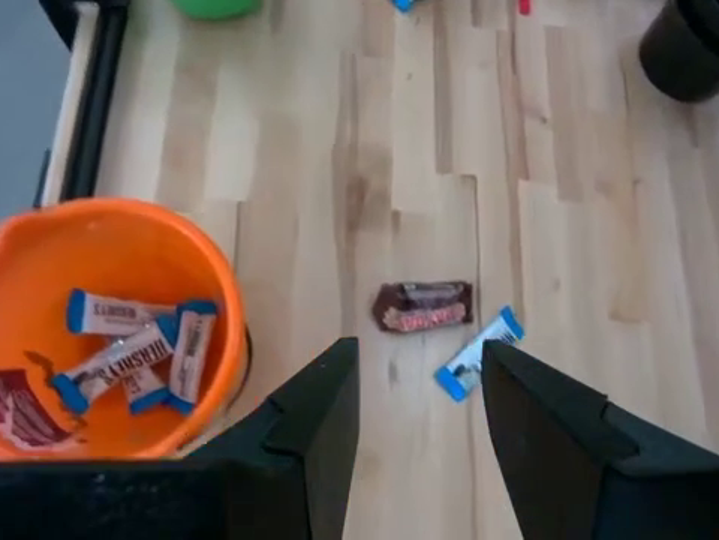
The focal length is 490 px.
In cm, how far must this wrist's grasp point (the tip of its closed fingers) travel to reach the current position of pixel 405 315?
32.3

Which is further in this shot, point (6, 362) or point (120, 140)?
point (120, 140)

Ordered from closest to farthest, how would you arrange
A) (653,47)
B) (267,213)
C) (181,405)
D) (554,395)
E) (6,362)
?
(554,395) < (6,362) < (181,405) < (267,213) < (653,47)

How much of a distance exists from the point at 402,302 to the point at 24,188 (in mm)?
1262

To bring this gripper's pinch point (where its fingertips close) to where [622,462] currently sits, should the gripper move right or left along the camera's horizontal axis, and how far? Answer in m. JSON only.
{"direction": "right", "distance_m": 0.017}

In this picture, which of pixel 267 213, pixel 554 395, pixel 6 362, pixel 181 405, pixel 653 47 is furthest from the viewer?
pixel 653 47

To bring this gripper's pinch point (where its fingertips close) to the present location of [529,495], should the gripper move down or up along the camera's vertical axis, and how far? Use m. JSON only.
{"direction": "down", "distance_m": 0.018}

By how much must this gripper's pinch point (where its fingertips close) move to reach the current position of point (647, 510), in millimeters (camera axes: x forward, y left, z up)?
(-59, -16, -6)

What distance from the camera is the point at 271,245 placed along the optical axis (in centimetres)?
45.1

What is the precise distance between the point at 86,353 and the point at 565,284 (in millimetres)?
428

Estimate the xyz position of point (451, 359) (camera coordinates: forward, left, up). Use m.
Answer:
(0.437, -0.084, -0.081)

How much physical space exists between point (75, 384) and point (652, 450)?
39.0 cm

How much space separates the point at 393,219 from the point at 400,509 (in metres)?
0.258

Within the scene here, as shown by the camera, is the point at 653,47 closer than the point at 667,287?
No

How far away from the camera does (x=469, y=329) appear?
44.8 cm

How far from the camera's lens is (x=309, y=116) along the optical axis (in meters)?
0.489

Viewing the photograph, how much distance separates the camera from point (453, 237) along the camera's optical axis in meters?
0.471

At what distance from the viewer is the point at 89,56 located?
0.463m

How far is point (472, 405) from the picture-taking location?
0.431m

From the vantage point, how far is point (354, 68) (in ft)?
1.667

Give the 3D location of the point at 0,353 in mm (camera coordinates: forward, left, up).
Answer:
(312, 226, -52)

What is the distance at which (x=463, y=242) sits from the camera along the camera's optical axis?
0.471 metres

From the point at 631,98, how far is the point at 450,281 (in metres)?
0.312

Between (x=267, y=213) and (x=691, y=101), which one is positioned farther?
(x=691, y=101)

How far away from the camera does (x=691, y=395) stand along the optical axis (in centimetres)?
45.4

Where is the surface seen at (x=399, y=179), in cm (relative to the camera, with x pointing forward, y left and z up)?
(48.1, -4.0, 9.0)

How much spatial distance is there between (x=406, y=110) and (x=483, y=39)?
0.132m
